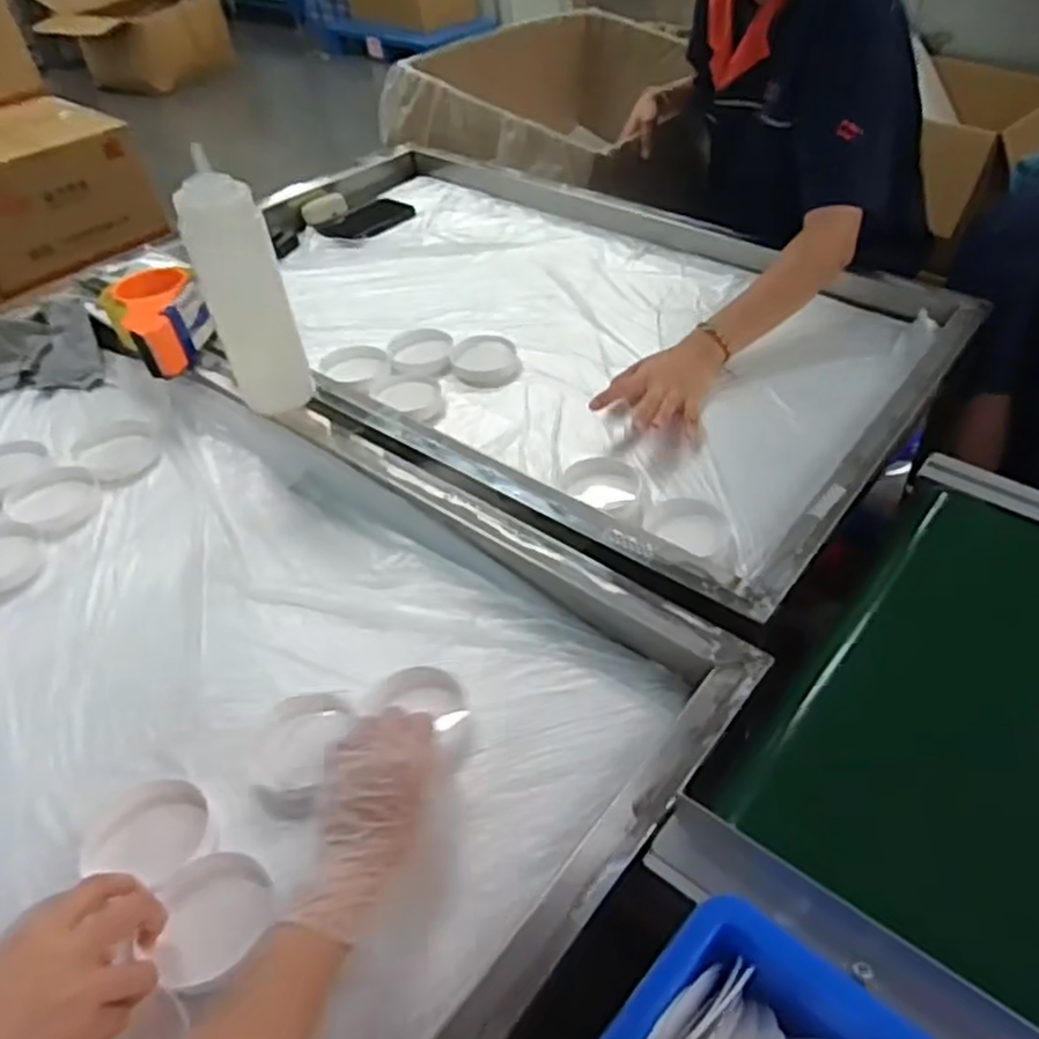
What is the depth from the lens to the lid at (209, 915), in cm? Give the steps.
Opposite edges: (215, 853), (215, 989)
Physical size parallel to the image plane ≈ 8.4 cm
Apparent size = 989 - 853 = 136 px
Focal length ≈ 800 px
Distance from the camera = focal length × physical size / apparent size = 800 × 8.4 / 136 = 49.4 cm
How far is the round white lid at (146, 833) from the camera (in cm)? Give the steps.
Opposite edges: (82, 877), (198, 788)
Physical size parallel to the image plane ≈ 9.7 cm
Apparent size = √((198 - 82)² + (877 - 788)²) = 146 px
Distance from the camera = focal length × physical size / apparent size = 800 × 9.7 / 146 = 53.2 cm
